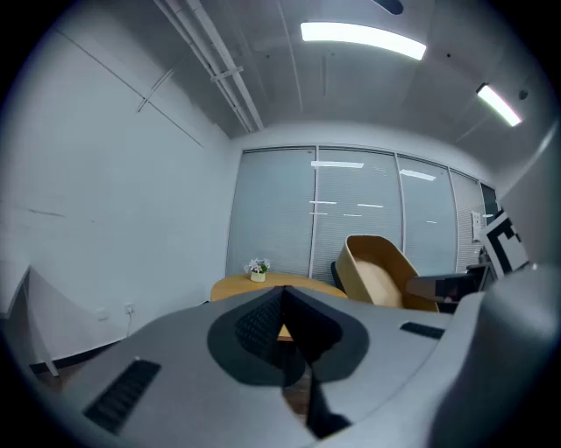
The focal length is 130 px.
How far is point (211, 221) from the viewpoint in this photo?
4.759 feet

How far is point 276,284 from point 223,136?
1.925 meters

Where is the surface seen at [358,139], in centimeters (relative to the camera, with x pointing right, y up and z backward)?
(99.8, 109.7, -138.7)

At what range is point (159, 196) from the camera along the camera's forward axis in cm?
84.6

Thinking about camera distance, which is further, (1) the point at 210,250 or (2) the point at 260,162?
(2) the point at 260,162

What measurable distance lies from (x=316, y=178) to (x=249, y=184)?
81.7 centimetres

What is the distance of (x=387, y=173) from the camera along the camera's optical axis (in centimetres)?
130.4

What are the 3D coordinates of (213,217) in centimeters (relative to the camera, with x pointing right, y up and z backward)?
(-81.3, 8.4, -148.0)

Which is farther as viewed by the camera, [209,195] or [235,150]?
[235,150]

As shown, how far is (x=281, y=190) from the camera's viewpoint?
1505mm

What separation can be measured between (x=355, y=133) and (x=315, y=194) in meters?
1.052

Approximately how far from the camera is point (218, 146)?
147.1cm

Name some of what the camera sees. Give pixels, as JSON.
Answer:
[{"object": "container", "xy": [376, 273]}]

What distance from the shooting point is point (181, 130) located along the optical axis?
0.928m

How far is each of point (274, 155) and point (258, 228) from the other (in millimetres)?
954

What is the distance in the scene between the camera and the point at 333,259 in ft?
4.353

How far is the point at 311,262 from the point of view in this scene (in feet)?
4.432
